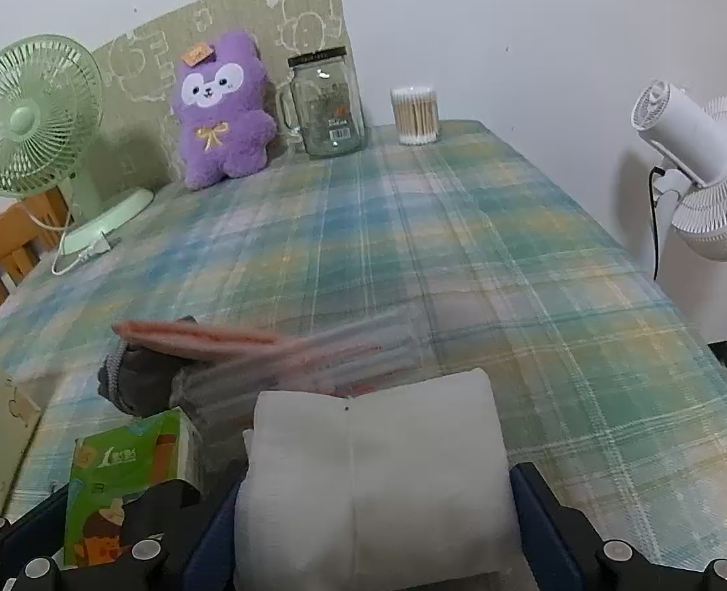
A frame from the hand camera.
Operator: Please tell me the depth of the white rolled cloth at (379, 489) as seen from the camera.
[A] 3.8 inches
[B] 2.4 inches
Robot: A
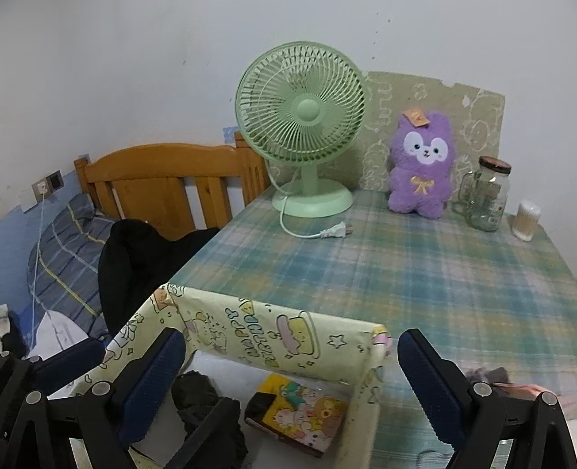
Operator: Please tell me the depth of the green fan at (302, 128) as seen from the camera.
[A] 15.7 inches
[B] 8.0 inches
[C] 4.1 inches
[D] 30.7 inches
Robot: A
